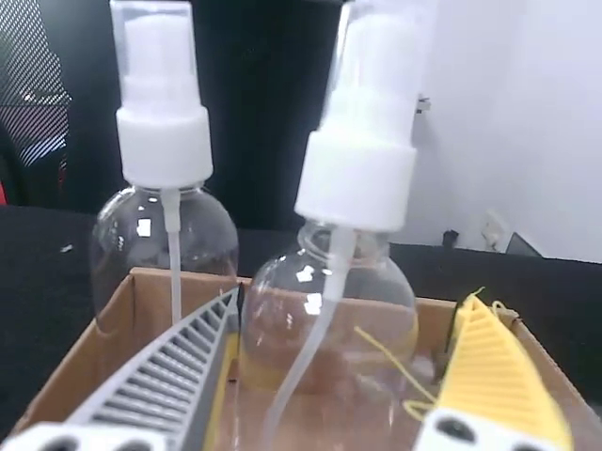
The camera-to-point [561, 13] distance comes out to 92 cm.
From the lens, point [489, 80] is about 119 cm away.
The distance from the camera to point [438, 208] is 146 cm.
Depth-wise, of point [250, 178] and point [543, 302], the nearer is point [543, 302].
